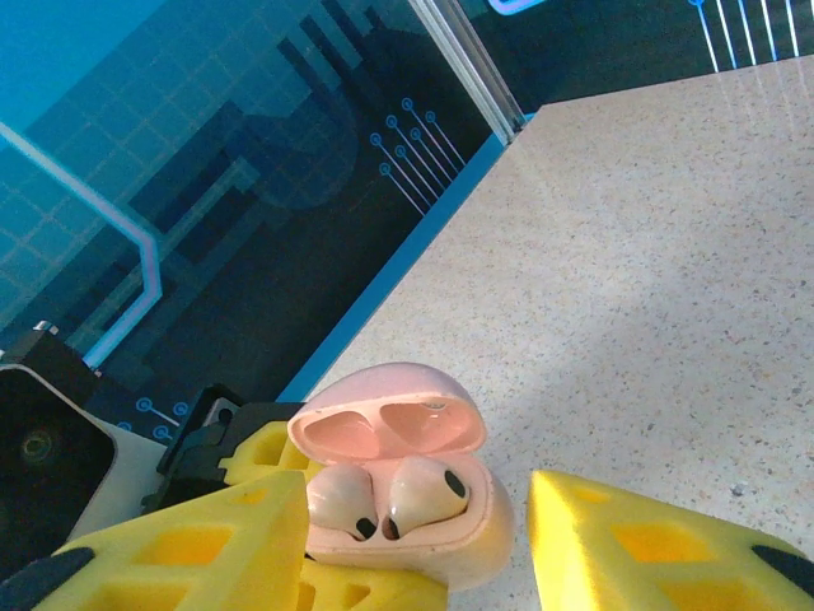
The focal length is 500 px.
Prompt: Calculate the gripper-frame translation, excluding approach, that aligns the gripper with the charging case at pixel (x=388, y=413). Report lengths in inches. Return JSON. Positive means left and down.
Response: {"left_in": 0.2, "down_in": -0.2}

